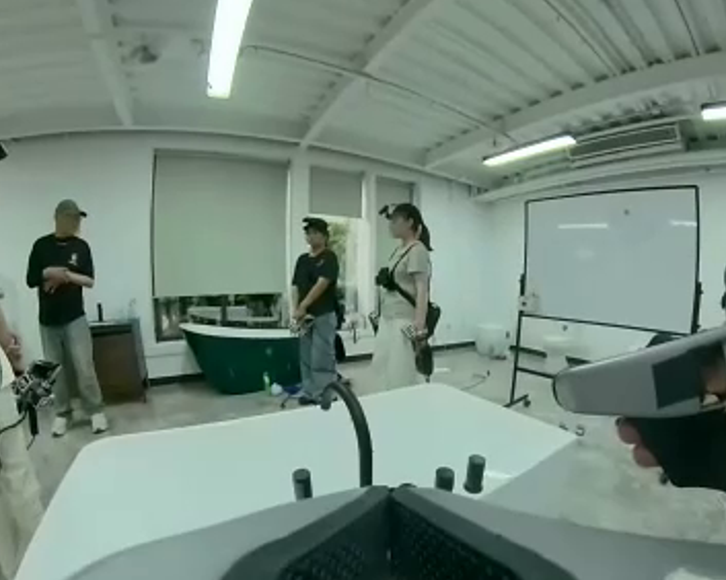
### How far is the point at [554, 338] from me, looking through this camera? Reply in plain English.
Relative to the camera, the point at [554, 338] sits at a depth of 3.26 meters.

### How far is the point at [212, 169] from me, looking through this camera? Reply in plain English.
Relative to the camera, the point at [212, 169] sits at a depth of 3.30 meters.

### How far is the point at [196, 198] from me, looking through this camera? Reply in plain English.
Relative to the camera, the point at [196, 198] sits at a depth of 3.23 meters.

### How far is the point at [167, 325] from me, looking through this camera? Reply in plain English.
Relative to the camera, the point at [167, 325] sits at a depth of 3.11 meters.

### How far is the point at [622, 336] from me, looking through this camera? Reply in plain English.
Relative to the camera, the point at [622, 336] sits at a depth of 2.94 meters.

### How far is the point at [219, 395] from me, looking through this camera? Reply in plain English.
Relative to the camera, the point at [219, 395] sits at a depth of 2.67 meters.

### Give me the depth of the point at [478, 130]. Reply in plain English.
The camera is separated from the point at [478, 130] by 3.28 meters.

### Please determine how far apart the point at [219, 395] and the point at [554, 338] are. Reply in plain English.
Taking depth into account, the point at [219, 395] and the point at [554, 338] are 3.70 meters apart.

